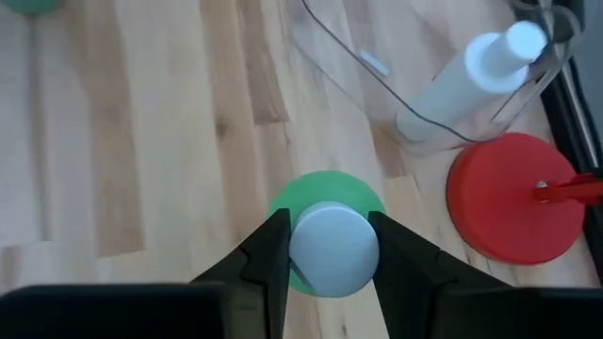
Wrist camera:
Prompt: If the white-capped paint bottle at (484, 74) were packed so it is in the same image column as the white cap at (334, 245), would that mean pushing it left?
Response: yes

Prompt: For someone opposite the camera, to bring the white-capped paint bottle at (484, 74) closer to the white cap at (334, 245), should I say move it to your right or left?
Response: right

Prompt: Which has less clearance from the photo's top edge, the white cap at (334, 245) or the white-capped paint bottle at (484, 74)?
Response: the white-capped paint bottle

Prompt: A horizontal line sweeps down the photo from the top edge. Which of the white cap at (334, 245) or the white-capped paint bottle at (484, 74) does it touch first?
Response: the white-capped paint bottle

